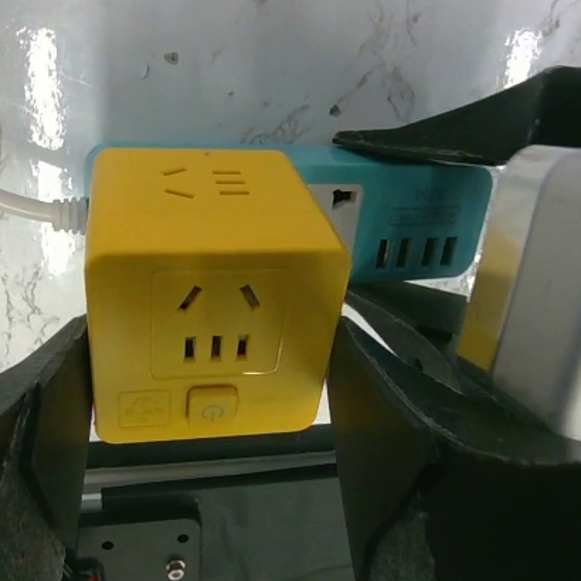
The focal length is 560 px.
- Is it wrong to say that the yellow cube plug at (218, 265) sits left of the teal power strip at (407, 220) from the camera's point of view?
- no
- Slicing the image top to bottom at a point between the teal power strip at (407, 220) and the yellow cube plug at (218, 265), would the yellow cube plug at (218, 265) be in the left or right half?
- left
